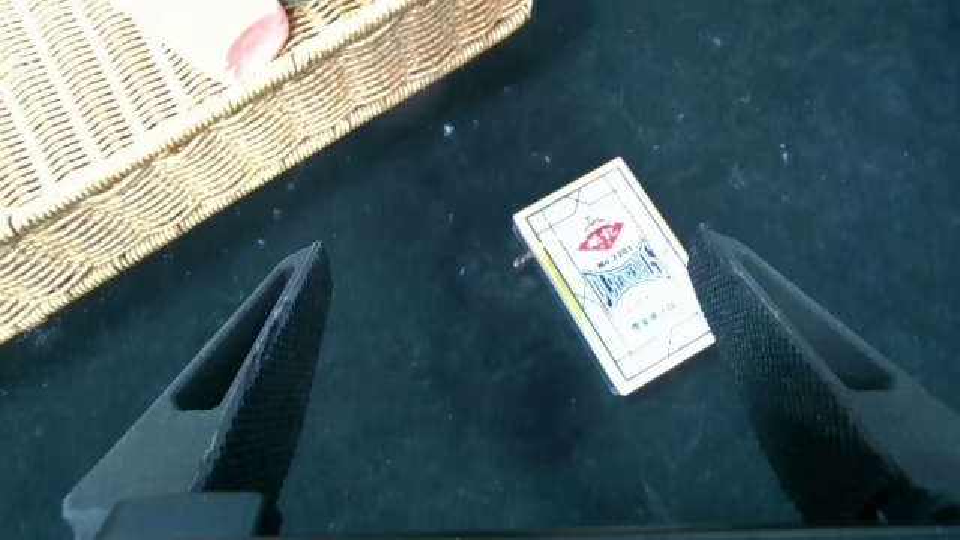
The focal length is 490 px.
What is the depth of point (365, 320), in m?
0.244
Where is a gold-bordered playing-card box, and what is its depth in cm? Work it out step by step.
Pixel: (594, 233)
Edge pixels: (567, 186), (675, 365)
Size in pixels = √((675 − 567)² + (365 − 186)²) = 209 px
Physical size ≈ 9.6 cm
Distance from the camera = focal length × physical size / size in pixels = 490 × 9.6 / 209 = 22.5 cm
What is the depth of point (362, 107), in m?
0.258
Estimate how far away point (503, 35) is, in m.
0.274
